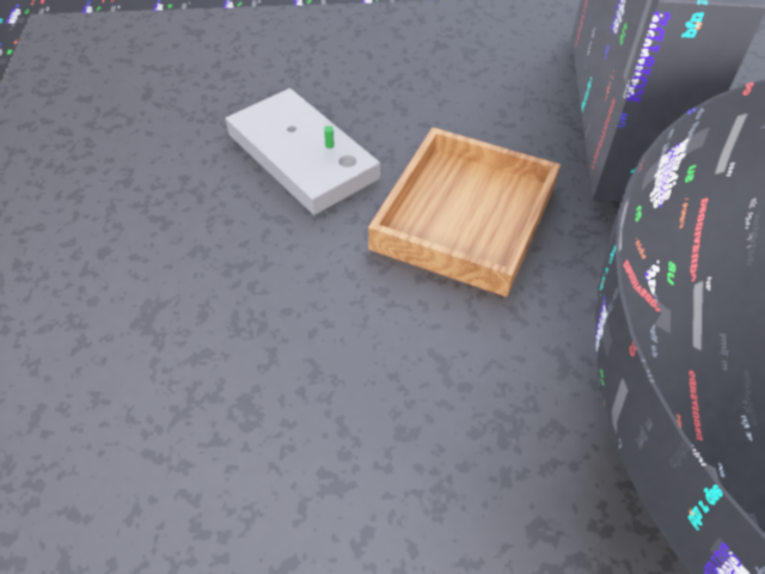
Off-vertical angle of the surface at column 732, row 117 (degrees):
1 degree
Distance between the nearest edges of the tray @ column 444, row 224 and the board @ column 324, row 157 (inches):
0.7 inches
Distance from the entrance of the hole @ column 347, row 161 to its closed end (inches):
0.2 inches
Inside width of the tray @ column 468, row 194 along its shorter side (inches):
2.9 inches
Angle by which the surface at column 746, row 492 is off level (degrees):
0 degrees
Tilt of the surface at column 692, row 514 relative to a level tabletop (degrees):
85 degrees
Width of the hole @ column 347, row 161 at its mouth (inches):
0.4 inches
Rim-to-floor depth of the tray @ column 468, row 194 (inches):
0.5 inches
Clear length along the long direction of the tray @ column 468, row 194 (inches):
3.4 inches
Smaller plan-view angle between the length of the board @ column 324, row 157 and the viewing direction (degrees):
40 degrees
